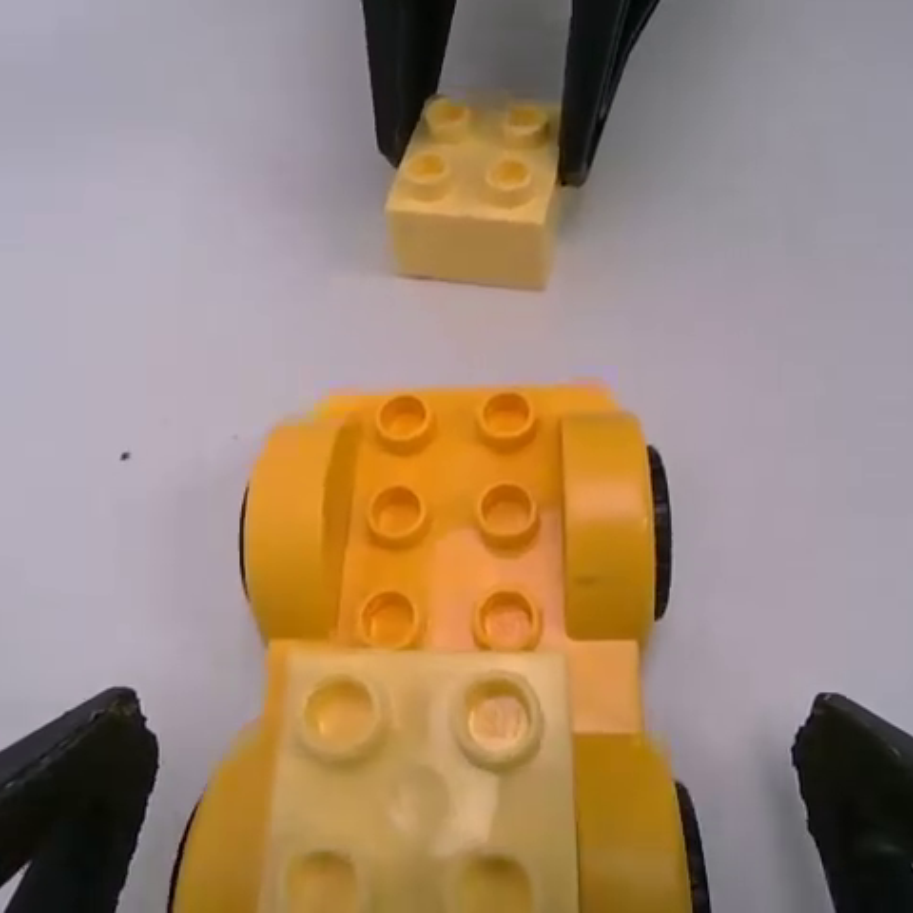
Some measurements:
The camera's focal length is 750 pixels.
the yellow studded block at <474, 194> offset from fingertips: 0.1 cm to the right, 5.6 cm up, 8.3 cm forward.
